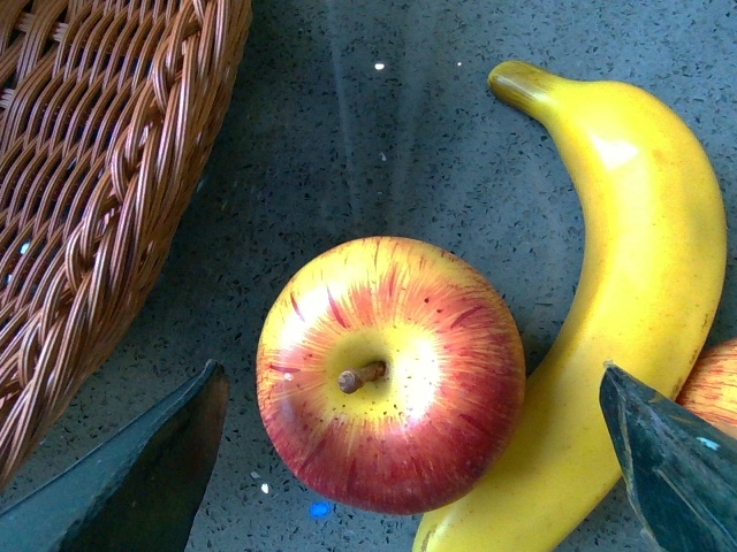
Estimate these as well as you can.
The wicker basket located at x=116, y=86 should sit in the middle of the final image. Adding canvas is not allowed, only trimming: which side, left or right? right
In the picture, if the banana located at x=651, y=282 slid a little to the right, would the sideways gap between the banana located at x=651, y=282 and the red apple located at x=389, y=362 widen? yes
To push the banana located at x=651, y=282 closer to the red apple located at x=389, y=362, which way in the camera image should the gripper shove it, right or left? left
